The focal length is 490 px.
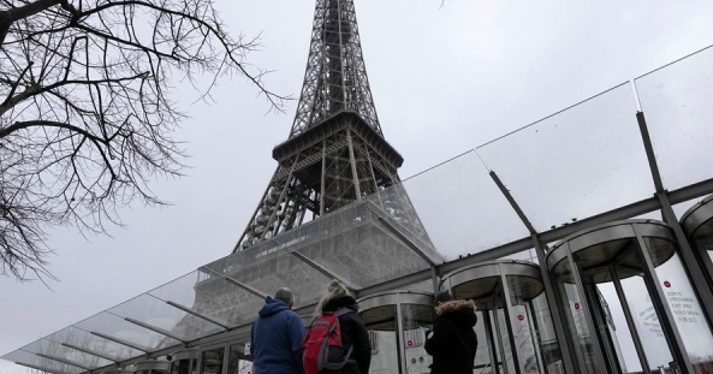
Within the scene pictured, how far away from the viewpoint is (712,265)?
464 centimetres

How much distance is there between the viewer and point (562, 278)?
5.48 m

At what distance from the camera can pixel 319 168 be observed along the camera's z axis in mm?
30589

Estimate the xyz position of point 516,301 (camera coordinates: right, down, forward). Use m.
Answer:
(1.82, 1.31, 5.81)

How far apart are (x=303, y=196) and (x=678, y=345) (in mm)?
27217

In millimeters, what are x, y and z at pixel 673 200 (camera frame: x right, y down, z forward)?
(3178, 131, 5179)

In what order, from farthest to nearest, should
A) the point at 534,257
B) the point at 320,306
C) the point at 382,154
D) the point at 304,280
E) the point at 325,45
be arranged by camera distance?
the point at 325,45, the point at 382,154, the point at 304,280, the point at 534,257, the point at 320,306

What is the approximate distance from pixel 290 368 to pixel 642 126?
396 cm

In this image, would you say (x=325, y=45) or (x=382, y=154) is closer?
(x=382, y=154)

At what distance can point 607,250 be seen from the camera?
514 cm

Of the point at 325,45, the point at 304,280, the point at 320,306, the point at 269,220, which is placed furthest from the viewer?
the point at 325,45

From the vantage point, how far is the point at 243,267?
299 inches

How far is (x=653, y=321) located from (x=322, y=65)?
34707mm

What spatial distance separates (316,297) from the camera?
25.5ft

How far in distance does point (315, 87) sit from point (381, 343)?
1186 inches

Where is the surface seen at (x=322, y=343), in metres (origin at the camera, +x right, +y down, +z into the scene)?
(-0.24, 1.10, 3.48)

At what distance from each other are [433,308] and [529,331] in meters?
1.21

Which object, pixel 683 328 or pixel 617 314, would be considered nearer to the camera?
pixel 683 328

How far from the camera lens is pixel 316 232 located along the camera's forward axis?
6.73 m

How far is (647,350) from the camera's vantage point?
491 centimetres

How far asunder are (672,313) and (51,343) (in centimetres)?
1264

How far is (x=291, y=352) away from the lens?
374cm

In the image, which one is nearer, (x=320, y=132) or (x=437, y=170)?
(x=437, y=170)
